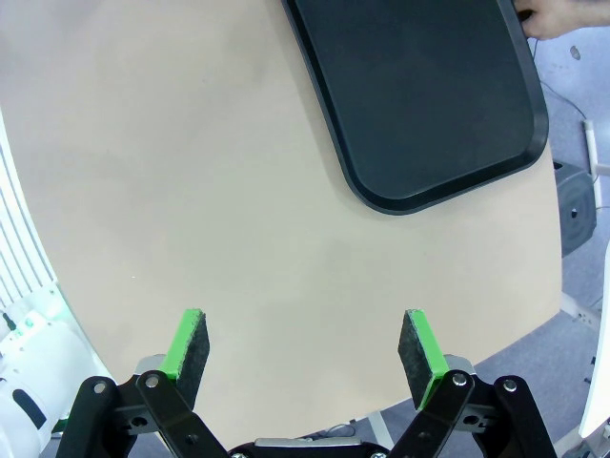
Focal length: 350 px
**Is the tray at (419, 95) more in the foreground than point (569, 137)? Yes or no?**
yes

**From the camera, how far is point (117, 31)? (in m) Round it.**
0.26 metres

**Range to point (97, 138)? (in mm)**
286 millimetres

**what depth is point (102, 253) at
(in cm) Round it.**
31 centimetres

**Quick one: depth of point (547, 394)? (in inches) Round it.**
64 inches

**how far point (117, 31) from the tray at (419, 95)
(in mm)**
309 millimetres

